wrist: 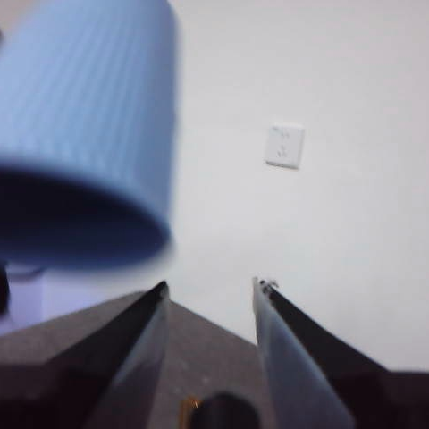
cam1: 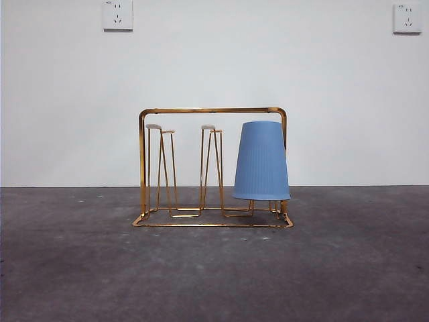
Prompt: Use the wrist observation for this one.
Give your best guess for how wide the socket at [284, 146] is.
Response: 3.3 inches

